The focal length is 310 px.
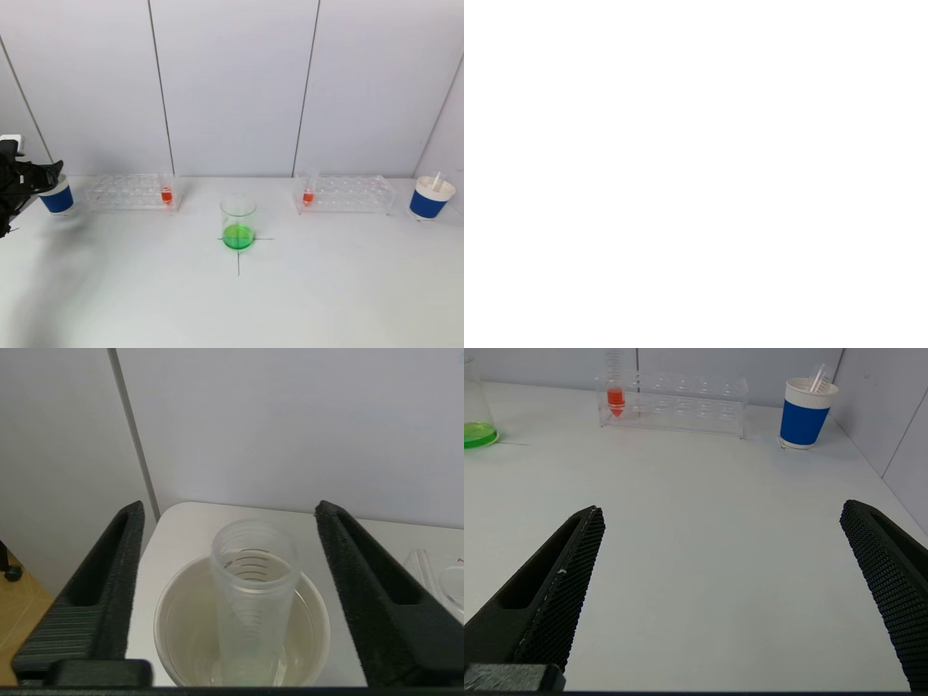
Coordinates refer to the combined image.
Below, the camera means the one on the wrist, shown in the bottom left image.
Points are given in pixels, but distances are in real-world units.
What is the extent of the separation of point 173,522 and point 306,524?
0.434 ft

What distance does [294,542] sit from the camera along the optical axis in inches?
11.80

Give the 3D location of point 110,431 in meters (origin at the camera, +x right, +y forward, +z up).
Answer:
(-0.117, 0.291, 0.088)

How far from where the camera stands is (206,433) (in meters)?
0.27

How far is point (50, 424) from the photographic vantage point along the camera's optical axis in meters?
0.31

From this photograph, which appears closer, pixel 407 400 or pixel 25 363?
pixel 407 400

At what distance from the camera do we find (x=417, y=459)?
258mm

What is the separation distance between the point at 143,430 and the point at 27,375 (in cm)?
11.8

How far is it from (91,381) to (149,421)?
0.06 meters

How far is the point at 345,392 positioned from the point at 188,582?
17.3 cm

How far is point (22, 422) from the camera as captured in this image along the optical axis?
31.8 centimetres

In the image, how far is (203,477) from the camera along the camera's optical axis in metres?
0.31

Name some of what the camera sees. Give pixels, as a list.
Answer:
- empty clear test tube (253, 589)

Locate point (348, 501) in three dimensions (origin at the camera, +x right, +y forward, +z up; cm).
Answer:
(10.7, 30.1, 1.9)

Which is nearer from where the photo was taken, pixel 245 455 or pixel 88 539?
pixel 245 455

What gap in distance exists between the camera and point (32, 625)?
41.12 inches

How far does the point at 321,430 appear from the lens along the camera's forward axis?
25.3cm
